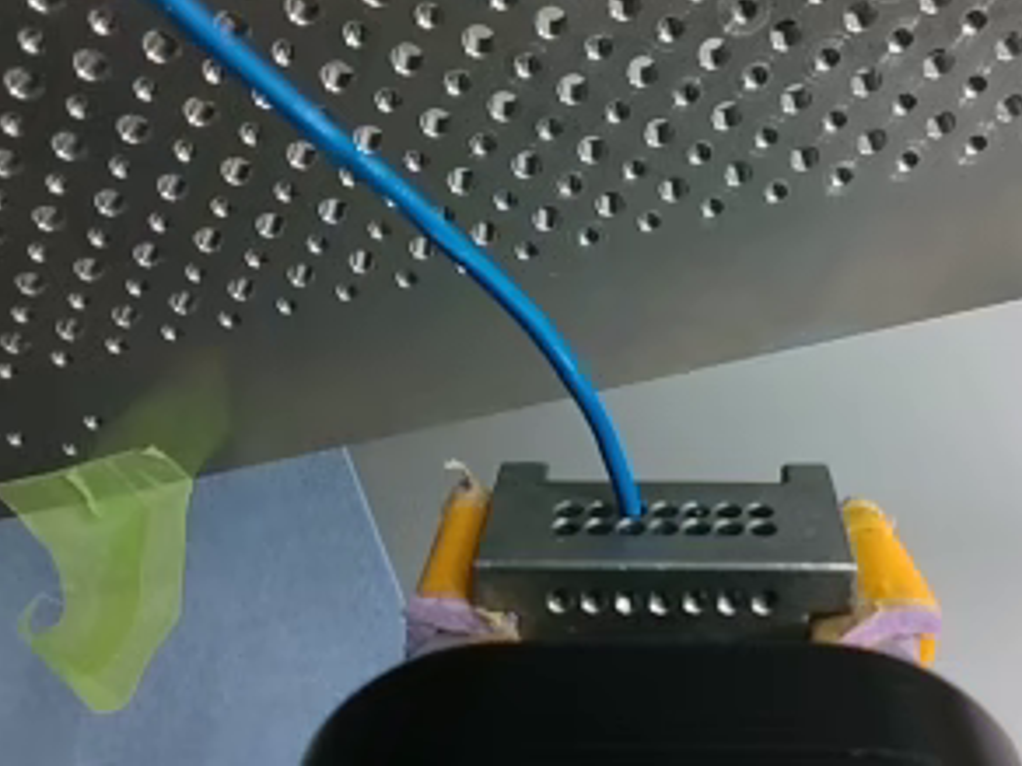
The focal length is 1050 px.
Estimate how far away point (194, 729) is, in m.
0.586
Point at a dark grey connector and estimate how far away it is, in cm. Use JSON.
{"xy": [659, 589], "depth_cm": 11.2}
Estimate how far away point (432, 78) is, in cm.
28.8
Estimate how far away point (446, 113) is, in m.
0.300
